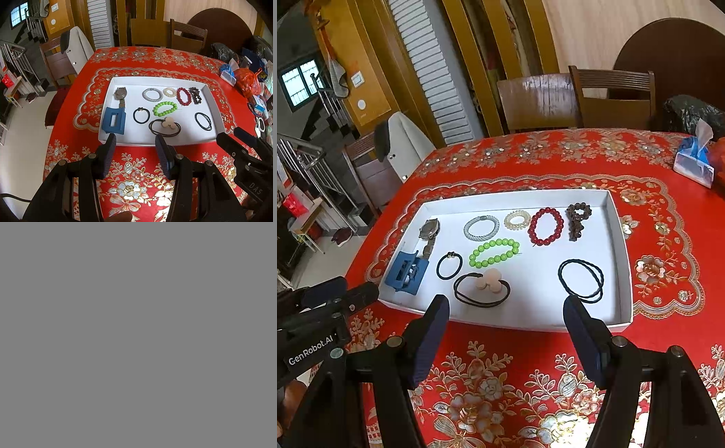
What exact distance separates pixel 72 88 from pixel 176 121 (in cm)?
38.2

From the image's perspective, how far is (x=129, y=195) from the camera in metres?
0.175

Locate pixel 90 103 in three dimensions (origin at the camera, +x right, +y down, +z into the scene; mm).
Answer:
(-141, -25, 308)

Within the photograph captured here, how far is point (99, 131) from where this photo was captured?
0.222m

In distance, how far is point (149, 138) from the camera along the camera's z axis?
0.813 ft

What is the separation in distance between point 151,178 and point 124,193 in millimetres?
70

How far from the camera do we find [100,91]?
0.334m

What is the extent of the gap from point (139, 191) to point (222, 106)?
1.315ft

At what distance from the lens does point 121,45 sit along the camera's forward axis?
936mm

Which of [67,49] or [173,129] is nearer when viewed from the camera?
[173,129]

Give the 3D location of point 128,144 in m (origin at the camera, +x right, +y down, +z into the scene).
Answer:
(-0.015, 0.070, 0.220)

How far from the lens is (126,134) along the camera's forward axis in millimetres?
254

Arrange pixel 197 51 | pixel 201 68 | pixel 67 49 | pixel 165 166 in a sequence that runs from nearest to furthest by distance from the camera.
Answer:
pixel 165 166
pixel 201 68
pixel 67 49
pixel 197 51

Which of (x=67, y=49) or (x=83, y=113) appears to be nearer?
(x=83, y=113)

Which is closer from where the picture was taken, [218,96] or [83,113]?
[83,113]

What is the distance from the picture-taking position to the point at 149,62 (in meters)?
0.432

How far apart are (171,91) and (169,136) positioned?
0.154 m

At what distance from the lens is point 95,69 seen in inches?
16.13

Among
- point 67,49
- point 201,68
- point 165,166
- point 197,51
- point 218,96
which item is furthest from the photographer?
point 197,51

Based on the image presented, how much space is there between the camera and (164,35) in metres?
0.745

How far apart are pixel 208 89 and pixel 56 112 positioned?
952 mm

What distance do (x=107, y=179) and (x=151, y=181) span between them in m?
0.098

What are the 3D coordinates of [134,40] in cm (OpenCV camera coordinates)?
(-0.8, -67.4, 83.6)
